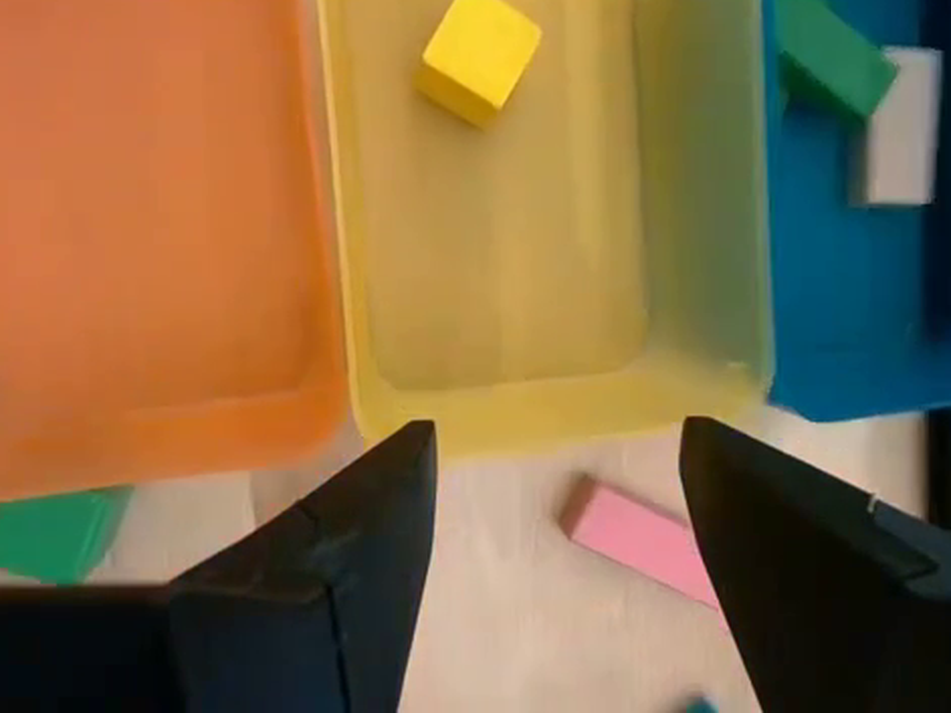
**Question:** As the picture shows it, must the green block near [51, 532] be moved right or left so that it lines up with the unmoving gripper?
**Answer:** right

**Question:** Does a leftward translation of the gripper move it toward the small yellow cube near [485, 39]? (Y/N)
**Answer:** Y

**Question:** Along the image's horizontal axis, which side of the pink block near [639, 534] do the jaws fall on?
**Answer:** left

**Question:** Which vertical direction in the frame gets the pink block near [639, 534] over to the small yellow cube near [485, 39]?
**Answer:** up

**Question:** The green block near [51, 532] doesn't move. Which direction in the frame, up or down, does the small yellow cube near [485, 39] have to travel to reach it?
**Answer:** down

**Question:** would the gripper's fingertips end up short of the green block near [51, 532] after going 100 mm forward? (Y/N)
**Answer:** N

